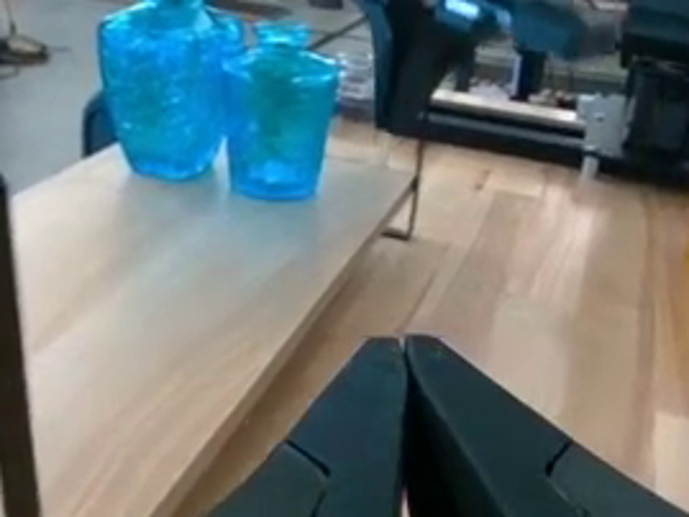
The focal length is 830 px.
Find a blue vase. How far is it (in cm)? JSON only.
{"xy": [170, 42], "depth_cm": 48.5}
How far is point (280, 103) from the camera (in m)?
0.48
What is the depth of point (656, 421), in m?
0.40
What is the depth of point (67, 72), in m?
3.87
